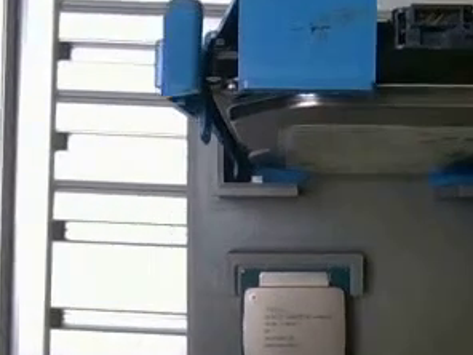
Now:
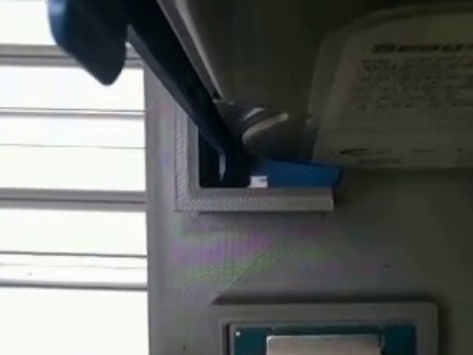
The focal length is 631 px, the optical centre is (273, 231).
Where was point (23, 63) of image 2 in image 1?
[110, 102]
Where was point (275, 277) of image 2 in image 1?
[266, 238]
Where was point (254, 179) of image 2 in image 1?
[254, 178]
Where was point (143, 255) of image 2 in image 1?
[184, 224]
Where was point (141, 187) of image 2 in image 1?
[184, 182]
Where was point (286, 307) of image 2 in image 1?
[272, 256]
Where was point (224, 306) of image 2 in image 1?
[235, 254]
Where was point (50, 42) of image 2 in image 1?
[127, 89]
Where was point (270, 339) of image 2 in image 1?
[262, 275]
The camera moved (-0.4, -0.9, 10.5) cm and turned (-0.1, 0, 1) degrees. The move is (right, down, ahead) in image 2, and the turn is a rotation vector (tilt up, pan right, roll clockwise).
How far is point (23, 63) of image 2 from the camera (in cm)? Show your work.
Match in image 1: (110, 102)
Lens distortion: small
Corrected for the turn = (110, 102) rotated by (0.1, 0, -1) degrees = (108, 104)
Parallax in x = 108 - 23 = 85 px
Pixels from centre = 108 - 273 = -165 px
Depth = (focal length * move right - pixels from centre * move ahead) / parallax = (631 * (-0.4) - (-165) * 10.5) / 85 = (-252.4 - (-1732.5)) / 85 = 1480.1 / 85 = 17.4 cm
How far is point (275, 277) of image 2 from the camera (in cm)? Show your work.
Match in image 1: (266, 238)
Lens distortion: small
Corrected for the turn = (266, 238) rotated by (0.1, 0, -1) degrees = (266, 237)
Parallax in y = 237 - 277 = -40 px
Pixels from centre = 237 - 231 = 6 px
Depth = (focal length * move down - pixels from centre * move ahead) / parallax = (631 * (-0.9) - 6 * 10.5) / (-40) = (-567.9 - 63) / (-40) = -630.9 / (-40) = 15.8 cm
